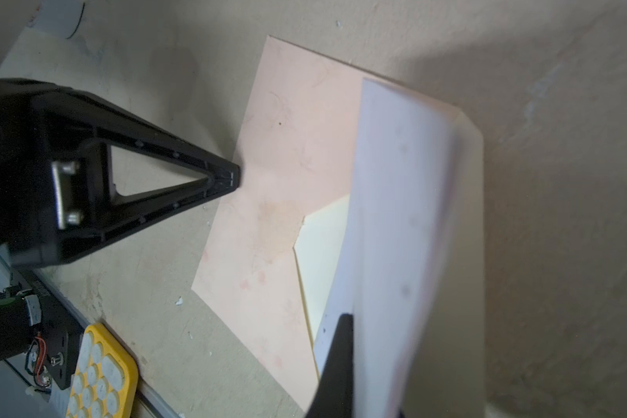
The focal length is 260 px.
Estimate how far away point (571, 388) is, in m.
0.09
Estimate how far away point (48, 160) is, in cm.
9.9
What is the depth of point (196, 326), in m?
0.18
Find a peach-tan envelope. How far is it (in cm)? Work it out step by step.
Pixel: (282, 178)
Edge pixels: (250, 351), (313, 53)
Apparent span = √((313 - 250)² + (351 - 53)²) = 305 px
Actual span ≈ 16.3 cm
Distance = focal length × actual span / apparent span = 260 × 16.3 / 305 = 13.9 cm
